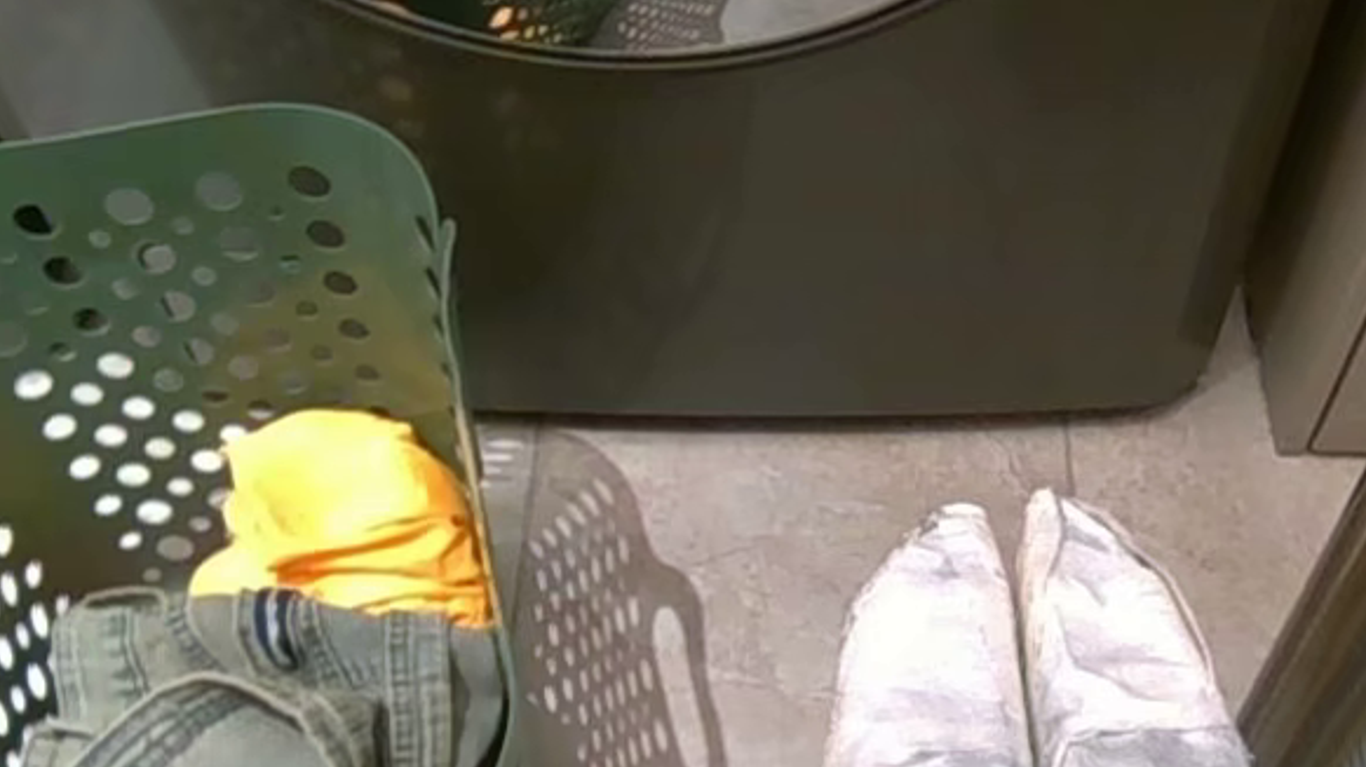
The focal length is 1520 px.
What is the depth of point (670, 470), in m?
0.940
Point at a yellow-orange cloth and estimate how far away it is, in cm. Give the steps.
Position in the image: (350, 507)
Edge pixels: (232, 496), (474, 525)
Size in pixels = √((474 − 232)² + (525 − 496)²) = 244 px
True size ≈ 12.2 cm
Depth = focal length × true size / size in pixels = 1520 × 12.2 / 244 = 76.0 cm
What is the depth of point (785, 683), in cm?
86.5
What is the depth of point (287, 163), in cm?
67.9
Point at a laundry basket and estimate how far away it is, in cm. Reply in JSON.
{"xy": [26, 315], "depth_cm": 69.8}
